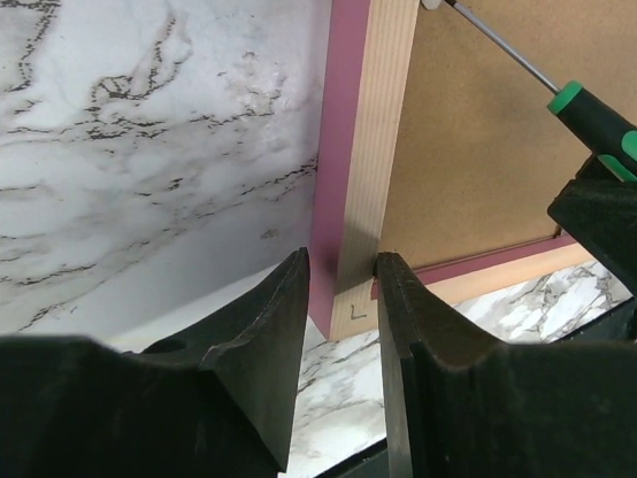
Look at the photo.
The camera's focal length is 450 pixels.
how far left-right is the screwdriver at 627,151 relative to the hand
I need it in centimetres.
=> Right: 7.4cm
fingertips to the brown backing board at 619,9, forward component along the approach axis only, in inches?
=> 3.6in
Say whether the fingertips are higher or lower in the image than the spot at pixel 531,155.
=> Lower
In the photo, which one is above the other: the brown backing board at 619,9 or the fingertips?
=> The brown backing board at 619,9
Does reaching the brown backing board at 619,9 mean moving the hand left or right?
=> Right
